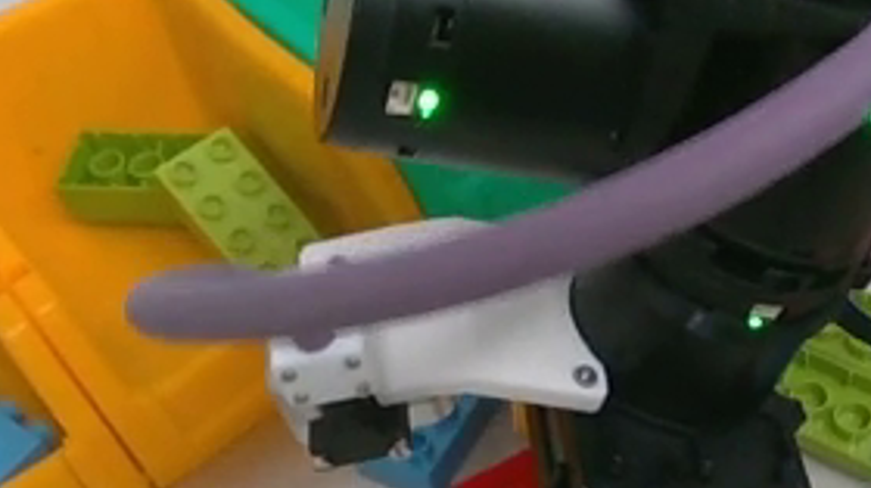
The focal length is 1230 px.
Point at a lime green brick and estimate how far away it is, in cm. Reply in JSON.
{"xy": [222, 188], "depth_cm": 43.7}
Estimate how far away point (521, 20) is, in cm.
20.1
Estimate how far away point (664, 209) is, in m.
0.147
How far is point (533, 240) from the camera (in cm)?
14.5
